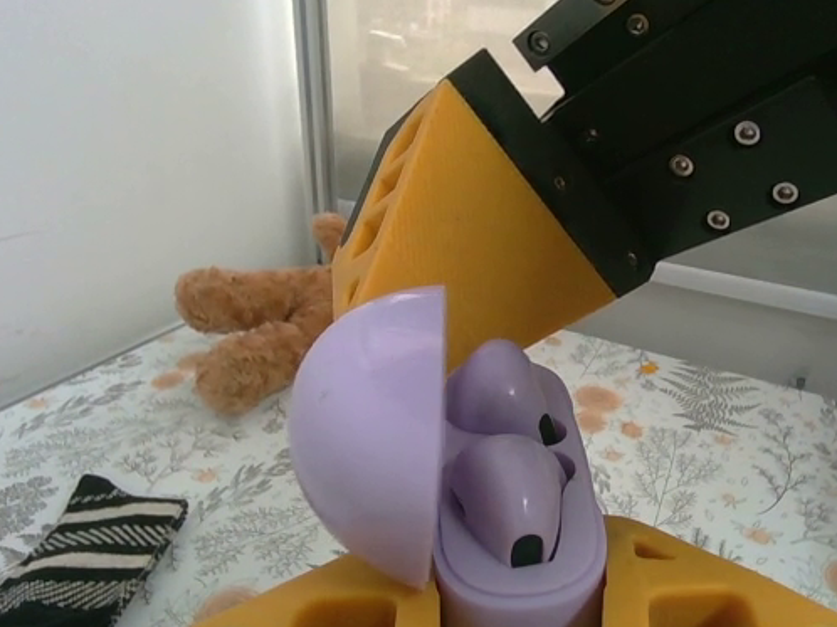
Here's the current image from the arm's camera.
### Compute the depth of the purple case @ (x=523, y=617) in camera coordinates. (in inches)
2.7

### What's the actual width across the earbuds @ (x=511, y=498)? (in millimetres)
12

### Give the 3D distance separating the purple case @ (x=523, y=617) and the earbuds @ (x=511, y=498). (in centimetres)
1.2

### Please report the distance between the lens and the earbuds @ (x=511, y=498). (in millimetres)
72

